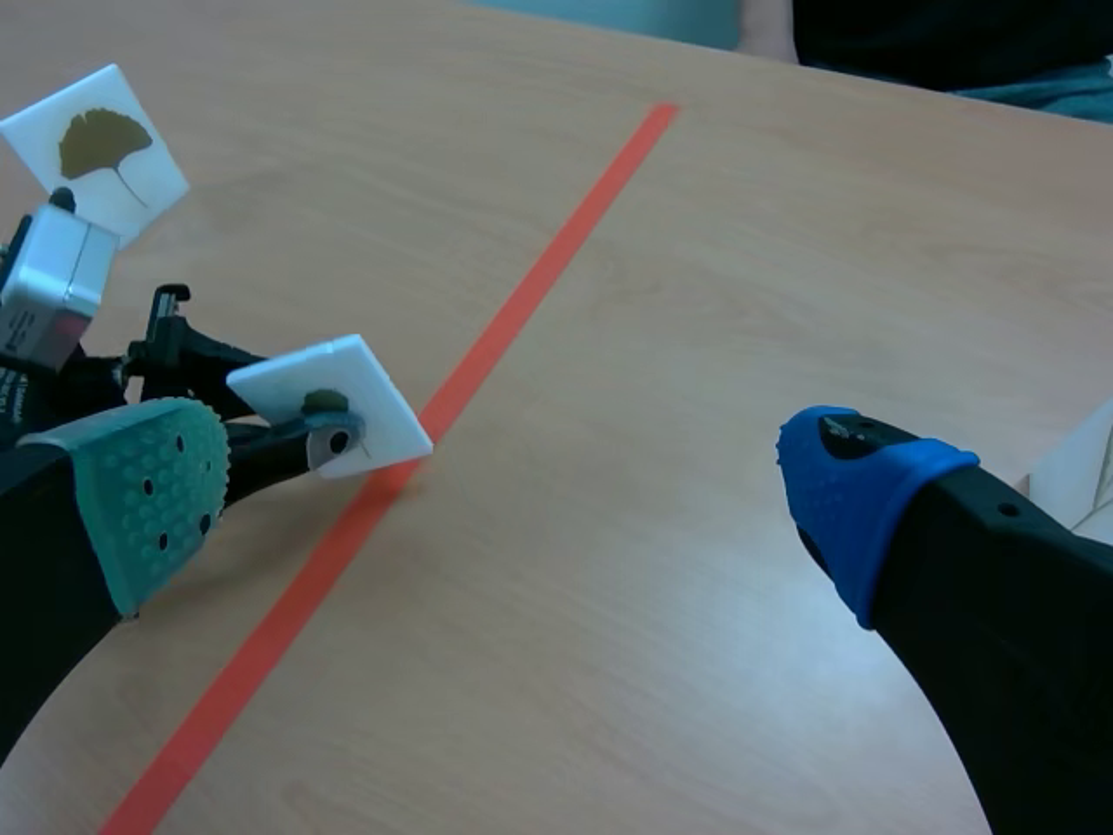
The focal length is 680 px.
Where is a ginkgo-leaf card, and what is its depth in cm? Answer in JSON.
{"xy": [87, 140], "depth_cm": 44.1}
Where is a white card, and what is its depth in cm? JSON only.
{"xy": [272, 387], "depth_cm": 29.2}
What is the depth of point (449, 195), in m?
0.497
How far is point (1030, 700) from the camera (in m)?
0.068
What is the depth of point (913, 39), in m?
0.688
